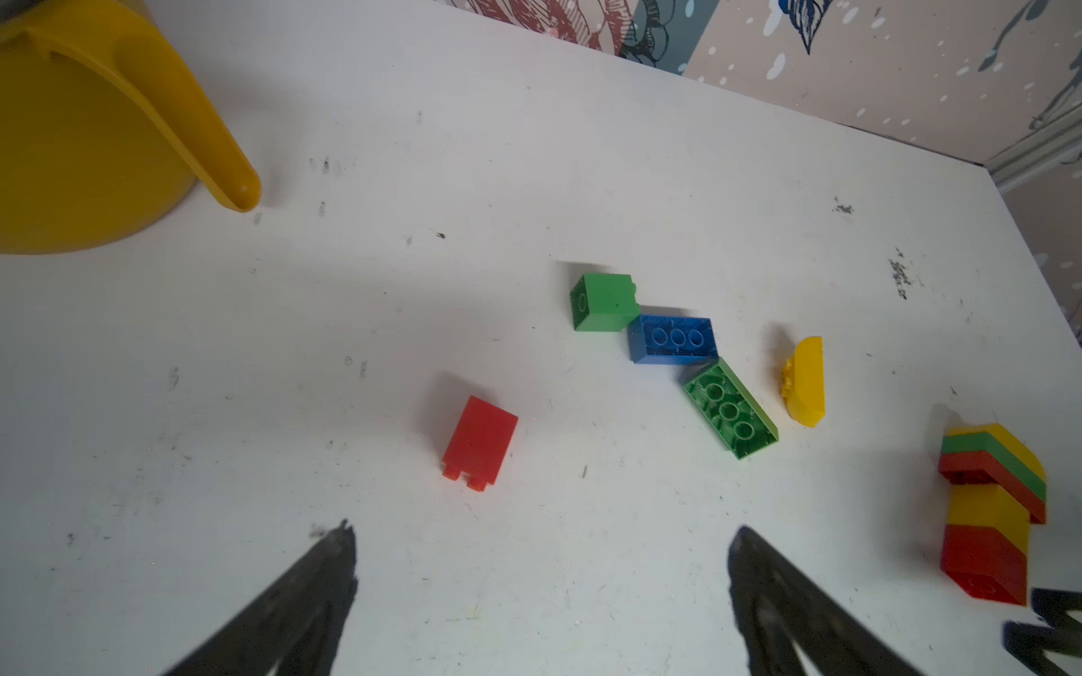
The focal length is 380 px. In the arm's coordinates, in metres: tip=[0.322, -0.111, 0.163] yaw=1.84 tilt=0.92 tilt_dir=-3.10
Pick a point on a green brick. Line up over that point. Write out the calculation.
Green brick: at (734, 414)
Going straight down, the gripper lands at: (468, 526)
Offset right in the picture ≈ 0.186 m
Offset up in the picture ≈ 0.068 m
Picture right, in the arm's axes = (cos(yaw), sin(yaw)) = (cos(1.84), sin(1.84)) = (-0.266, 0.964)
Picture up, in the arm's axes = (-sin(yaw), cos(yaw)) = (-0.964, -0.266)
Move = offset right * picture right + offset up * picture up = 0.186 * (-0.266, 0.964) + 0.068 * (-0.964, -0.266) = (-0.115, 0.161) m
New position = tip + move = (0.322, -0.111) + (-0.115, 0.161) = (0.207, 0.050) m
Distance to move = sqrt((-0.115)^2 + 0.161^2) = 0.198 m
Lined up before moving (within 0.02 m)? 0.198 >= 0.02, so no
